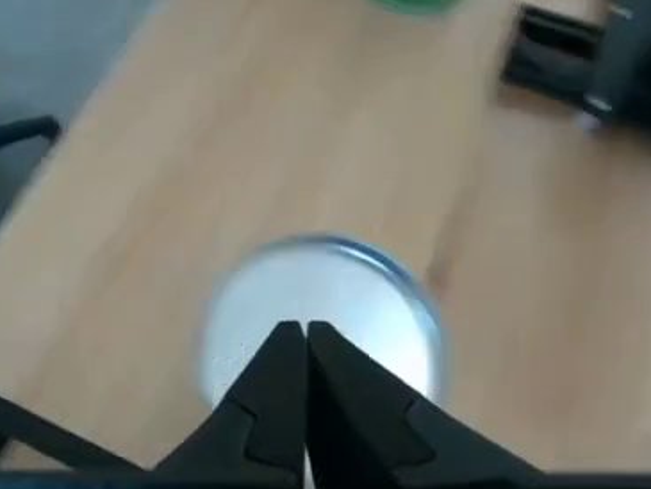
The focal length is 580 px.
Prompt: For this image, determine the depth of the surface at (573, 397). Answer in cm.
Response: 41.7 centimetres.

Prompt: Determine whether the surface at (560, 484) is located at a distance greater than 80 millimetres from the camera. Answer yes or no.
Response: No.

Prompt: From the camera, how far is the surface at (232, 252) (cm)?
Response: 26.9 centimetres.

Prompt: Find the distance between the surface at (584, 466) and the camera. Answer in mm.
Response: 399 millimetres.

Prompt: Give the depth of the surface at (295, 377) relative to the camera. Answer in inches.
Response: 3.0 inches.

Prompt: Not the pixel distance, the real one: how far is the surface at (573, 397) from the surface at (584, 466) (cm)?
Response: 4.4 centimetres.

